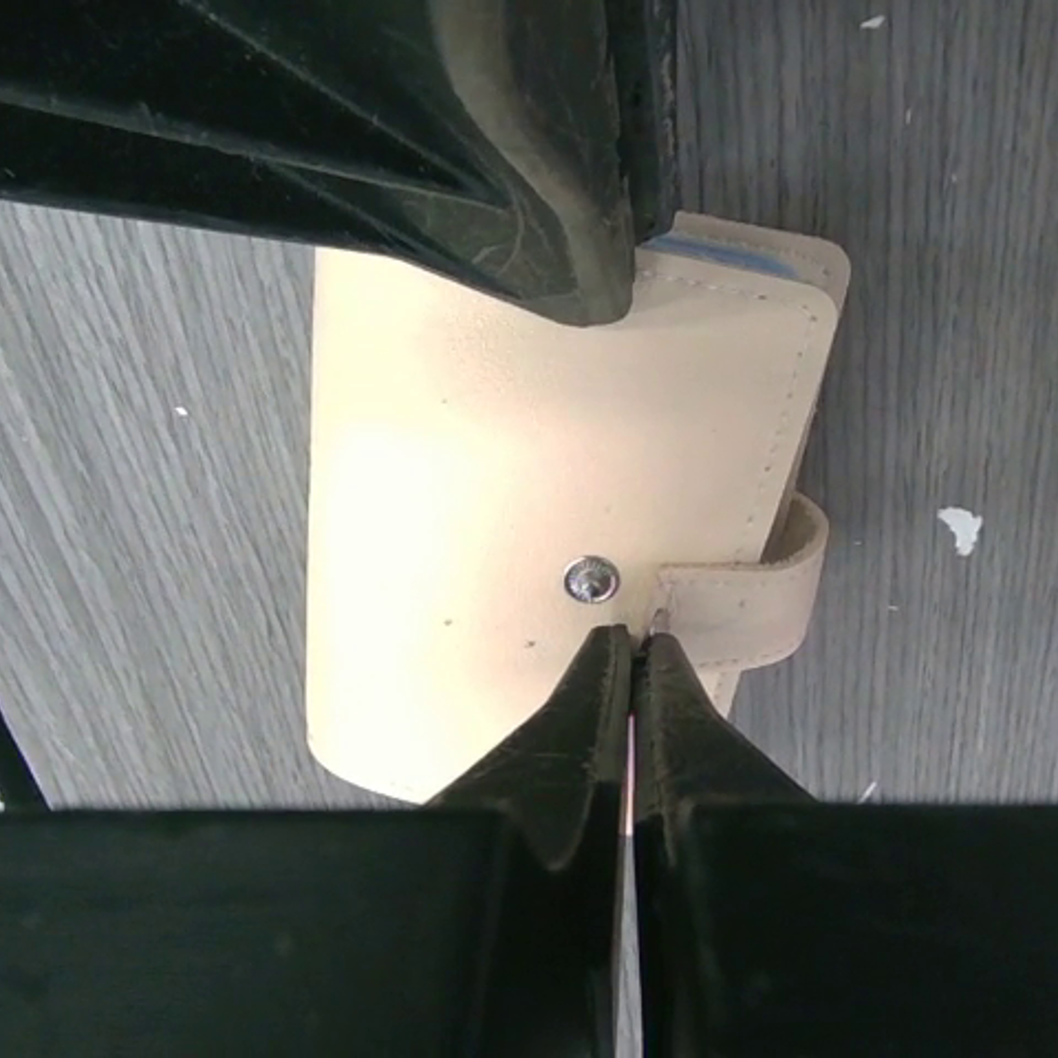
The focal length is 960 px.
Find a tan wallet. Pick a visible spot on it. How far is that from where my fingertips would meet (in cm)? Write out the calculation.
Where the fingertips would meet: at (625, 656), depth ≈ 14.9 cm
Tan wallet: at (536, 446), depth ≈ 13.9 cm
Forward = object depth - fingertip depth = 13.9 - 14.9 = -1.0 cm
Right of the fingertips ≈ -1.3 cm
Down from the fingertips ≈ -3.2 cm
Distance = sqrt(forward^2 + right^2 + down^2) = sqrt((-1.0)^2 + (-1.3)^2 + (-3.2)^2) = 3.6 cm
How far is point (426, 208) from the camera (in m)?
0.101
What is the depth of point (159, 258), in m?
0.148
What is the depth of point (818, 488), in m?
0.165
